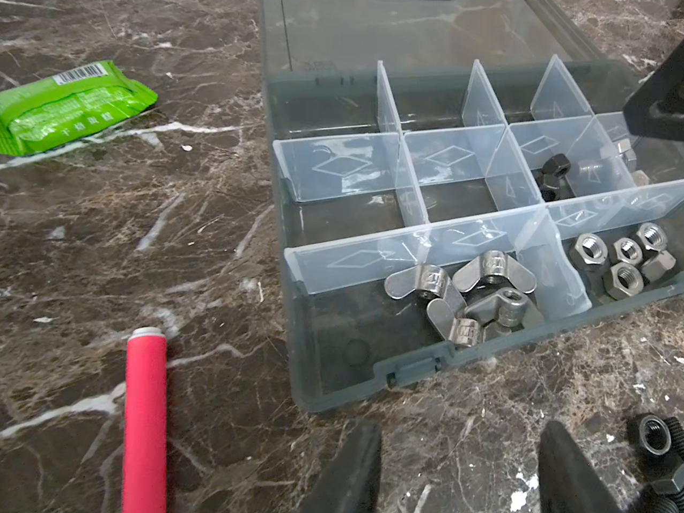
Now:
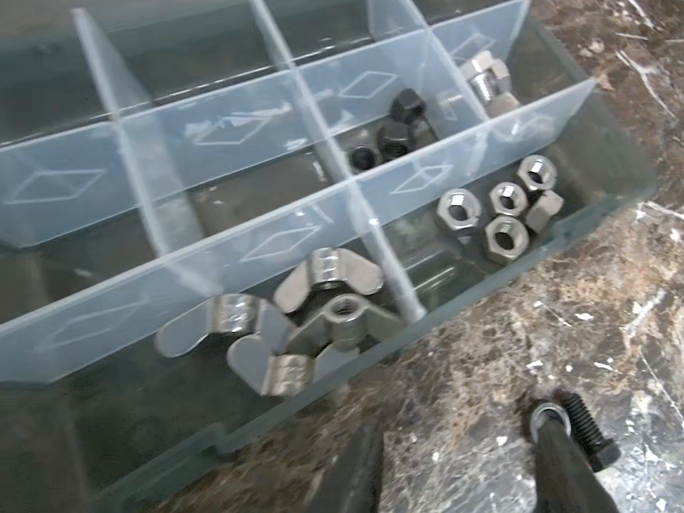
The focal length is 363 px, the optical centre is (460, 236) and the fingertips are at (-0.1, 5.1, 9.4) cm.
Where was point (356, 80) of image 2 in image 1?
[534, 140]
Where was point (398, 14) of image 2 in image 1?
[566, 100]
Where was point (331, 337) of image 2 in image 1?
[498, 314]
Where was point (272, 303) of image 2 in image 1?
[452, 282]
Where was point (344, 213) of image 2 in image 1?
[518, 229]
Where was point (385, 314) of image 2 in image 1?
[536, 310]
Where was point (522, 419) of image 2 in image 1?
[628, 427]
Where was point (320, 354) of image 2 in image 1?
[486, 326]
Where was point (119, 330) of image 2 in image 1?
[366, 269]
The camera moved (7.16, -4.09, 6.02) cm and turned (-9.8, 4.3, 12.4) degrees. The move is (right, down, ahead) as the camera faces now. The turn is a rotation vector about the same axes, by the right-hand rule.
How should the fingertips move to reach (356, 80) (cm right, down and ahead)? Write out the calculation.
Same point in image 1: (534, 140)
Lens distortion: small
With the camera's turn undone = (534, 140) rotated by (9.8, -4.3, -12.4) degrees = (480, 60)
Parallax in x = 480 - 356 = 124 px
Pixels from centre = 480 - 460 = 20 px
Depth = (focal length * move right - pixels from centre * move ahead) / parallax = (363 * 7.16 - 20 * 6.02) / 124 = (2599.08 - 120.4) / 124 = 2478.68 / 124 = 20.0 cm
Right of the camera ~ -5.7 cm
Down from the camera ~ -8.0 cm
Offset = (right, down, depth) - fingertips = (-5.7, -8.0, 20.0) - (-0.1, 5.1, 9.4) = (-5.6, -13.1, 10.6) cm
Between the fingers? no
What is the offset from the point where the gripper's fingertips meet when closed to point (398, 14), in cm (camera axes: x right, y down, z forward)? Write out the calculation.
Same point in image 1: (566, 100)
Lens distortion: small
With the camera's turn undone = (566, 100) rotated by (9.8, -4.3, -12.4) degrees = (505, 8)
Parallax in x = 505 - 398 = 107 px
Pixels from centre = 505 - 460 = 45 px
Depth = (focal length * move right - pixels from centre * move ahead) / parallax = (363 * 7.16 - 45 * 6.02) / 107 = (2599.08 - 270.9) / 107 = 2328.18 / 107 = 21.8 cm
Right of the camera ~ -3.7 cm
Down from the camera ~ -12.5 cm
Offset = (right, down, depth) - fingertips = (-3.7, -12.5, 21.8) - (-0.1, 5.1, 9.4) = (-3.6, -17.6, 12.4) cm
Between the fingers? no
